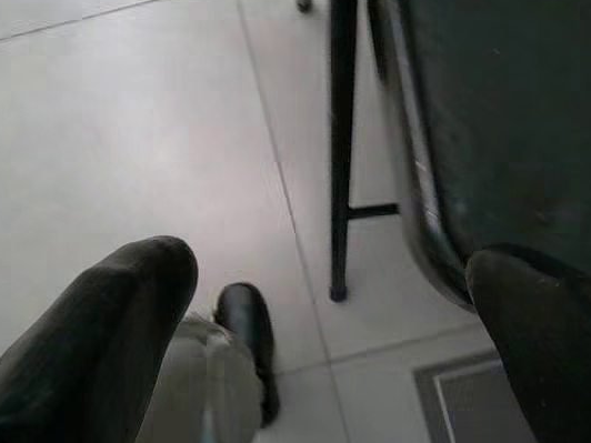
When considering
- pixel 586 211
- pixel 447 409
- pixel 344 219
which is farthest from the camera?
pixel 447 409

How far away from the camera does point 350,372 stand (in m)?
0.627

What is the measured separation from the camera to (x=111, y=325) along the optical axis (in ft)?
0.215

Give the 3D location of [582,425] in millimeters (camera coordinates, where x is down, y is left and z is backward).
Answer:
(31, -43, -68)

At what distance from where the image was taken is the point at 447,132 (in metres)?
0.234

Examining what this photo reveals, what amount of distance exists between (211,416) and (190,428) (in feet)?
0.096

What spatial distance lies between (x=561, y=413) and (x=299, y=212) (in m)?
0.565

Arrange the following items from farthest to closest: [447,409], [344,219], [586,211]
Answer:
[447,409]
[344,219]
[586,211]

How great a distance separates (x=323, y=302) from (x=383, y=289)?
85 millimetres

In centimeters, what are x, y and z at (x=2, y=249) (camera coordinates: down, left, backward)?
(4.0, 42.2, -64.6)

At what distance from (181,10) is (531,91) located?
57.2 cm

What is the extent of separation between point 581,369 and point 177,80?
0.663m

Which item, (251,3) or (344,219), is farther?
(251,3)

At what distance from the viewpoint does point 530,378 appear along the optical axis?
0.082 metres

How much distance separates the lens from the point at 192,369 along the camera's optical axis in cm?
25.6

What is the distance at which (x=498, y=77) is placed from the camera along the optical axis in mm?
233

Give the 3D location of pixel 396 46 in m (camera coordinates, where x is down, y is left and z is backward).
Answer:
(-0.095, -0.054, -0.240)

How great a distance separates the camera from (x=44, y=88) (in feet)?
2.156

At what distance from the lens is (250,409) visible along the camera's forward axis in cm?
37.1

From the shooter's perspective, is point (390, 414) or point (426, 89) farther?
point (390, 414)

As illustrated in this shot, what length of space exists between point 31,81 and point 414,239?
652 millimetres

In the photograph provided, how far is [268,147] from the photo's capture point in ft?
2.102

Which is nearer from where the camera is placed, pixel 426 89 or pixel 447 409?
pixel 426 89
